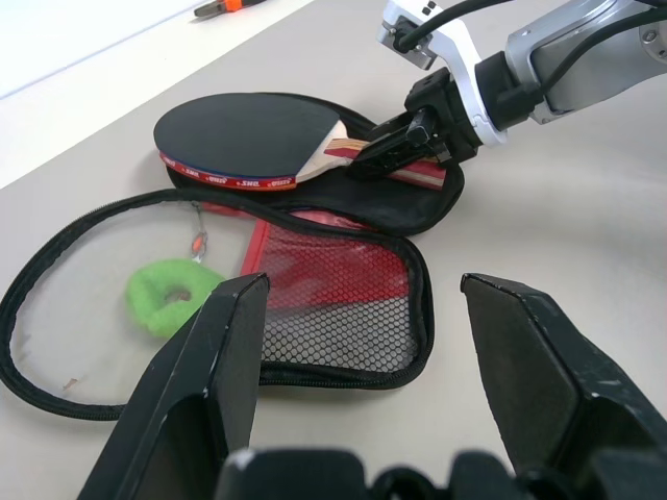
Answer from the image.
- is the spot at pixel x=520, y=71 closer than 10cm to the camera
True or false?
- false
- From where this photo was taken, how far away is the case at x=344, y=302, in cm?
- Roughly 22cm from the viewpoint.
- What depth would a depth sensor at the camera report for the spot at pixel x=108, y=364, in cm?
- 19cm, roughly.
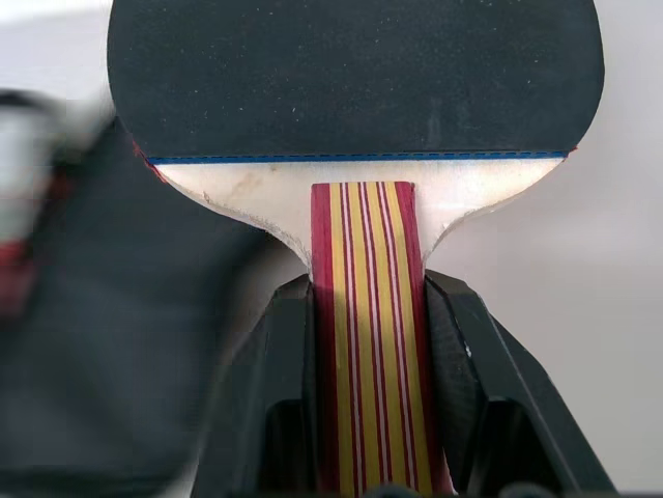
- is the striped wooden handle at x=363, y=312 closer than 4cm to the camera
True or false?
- false
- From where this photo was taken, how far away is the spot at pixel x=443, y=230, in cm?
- Roughly 10cm from the viewpoint.
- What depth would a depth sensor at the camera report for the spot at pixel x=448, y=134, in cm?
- 11cm, roughly.
